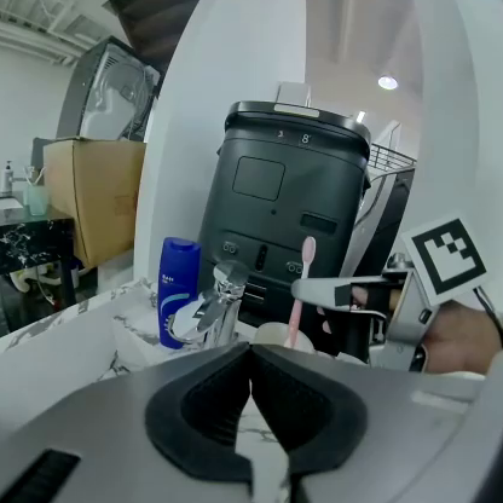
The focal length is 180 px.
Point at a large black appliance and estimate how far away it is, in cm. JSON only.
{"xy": [283, 204], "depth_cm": 55.0}
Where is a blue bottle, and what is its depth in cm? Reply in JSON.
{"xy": [178, 289], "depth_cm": 23.8}
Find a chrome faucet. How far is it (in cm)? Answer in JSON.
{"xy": [219, 302], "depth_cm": 20.9}
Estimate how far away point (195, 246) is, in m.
0.241
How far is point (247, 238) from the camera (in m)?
0.604
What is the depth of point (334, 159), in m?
0.489
